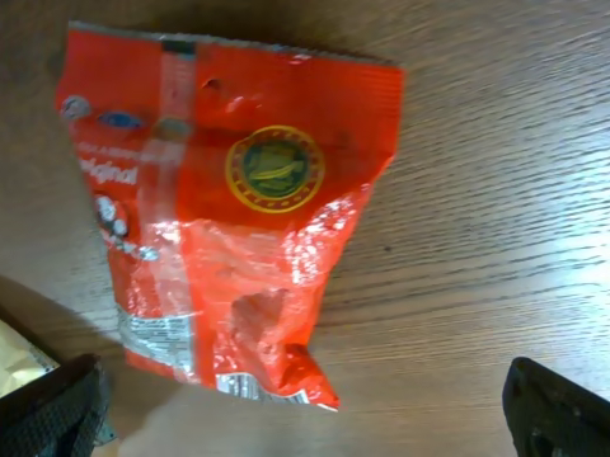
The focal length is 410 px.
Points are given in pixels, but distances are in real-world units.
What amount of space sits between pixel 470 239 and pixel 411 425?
0.132 meters

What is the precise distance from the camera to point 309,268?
0.136 meters

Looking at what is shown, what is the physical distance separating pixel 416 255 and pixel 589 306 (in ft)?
0.240

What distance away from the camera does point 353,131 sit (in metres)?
0.125

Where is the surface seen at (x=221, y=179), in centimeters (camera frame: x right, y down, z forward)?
(-2.5, -1.5, 12.5)

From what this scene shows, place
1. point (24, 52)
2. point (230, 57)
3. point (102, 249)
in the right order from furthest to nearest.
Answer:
point (102, 249)
point (24, 52)
point (230, 57)

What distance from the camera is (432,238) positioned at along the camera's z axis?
6.30 inches

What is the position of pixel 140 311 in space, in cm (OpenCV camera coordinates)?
(-6.6, 3.3, 16.4)

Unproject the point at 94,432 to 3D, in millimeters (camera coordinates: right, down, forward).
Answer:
(-46, 45, 90)

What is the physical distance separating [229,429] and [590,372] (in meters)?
0.210

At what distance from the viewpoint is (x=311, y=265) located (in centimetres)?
13.5

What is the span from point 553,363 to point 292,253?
0.461ft

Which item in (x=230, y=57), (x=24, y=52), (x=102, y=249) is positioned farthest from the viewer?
(x=102, y=249)

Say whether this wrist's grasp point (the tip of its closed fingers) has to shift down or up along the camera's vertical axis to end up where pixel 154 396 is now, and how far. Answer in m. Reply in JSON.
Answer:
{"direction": "down", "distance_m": 0.074}

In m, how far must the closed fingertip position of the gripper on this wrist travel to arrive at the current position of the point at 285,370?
0.076

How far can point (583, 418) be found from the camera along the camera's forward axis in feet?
0.226

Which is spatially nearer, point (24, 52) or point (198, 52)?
point (198, 52)

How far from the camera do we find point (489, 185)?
0.472 ft

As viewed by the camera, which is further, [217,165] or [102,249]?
[102,249]

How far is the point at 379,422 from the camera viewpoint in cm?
23.7

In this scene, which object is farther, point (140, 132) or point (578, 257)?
point (578, 257)

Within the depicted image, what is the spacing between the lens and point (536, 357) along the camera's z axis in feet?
0.613

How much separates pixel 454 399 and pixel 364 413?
2.02 inches

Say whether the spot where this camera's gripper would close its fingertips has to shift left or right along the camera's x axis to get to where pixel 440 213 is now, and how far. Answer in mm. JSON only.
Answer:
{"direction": "right", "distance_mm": 51}

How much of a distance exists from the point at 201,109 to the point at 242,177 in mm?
25

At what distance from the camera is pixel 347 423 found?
243 mm

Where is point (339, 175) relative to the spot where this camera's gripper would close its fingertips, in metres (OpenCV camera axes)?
(0.011, -0.050, 0.029)
